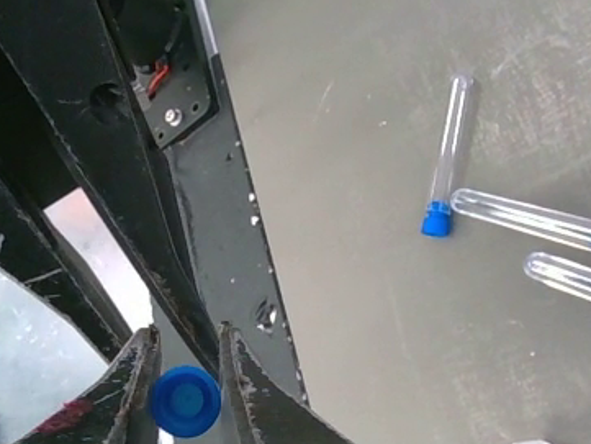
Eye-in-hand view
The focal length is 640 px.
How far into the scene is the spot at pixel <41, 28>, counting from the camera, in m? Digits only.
0.117
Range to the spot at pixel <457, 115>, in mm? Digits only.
361
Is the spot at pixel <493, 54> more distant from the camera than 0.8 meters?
No
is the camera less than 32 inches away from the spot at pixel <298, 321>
Yes
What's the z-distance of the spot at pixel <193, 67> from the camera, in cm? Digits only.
49.8
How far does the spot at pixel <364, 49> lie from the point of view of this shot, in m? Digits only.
0.410
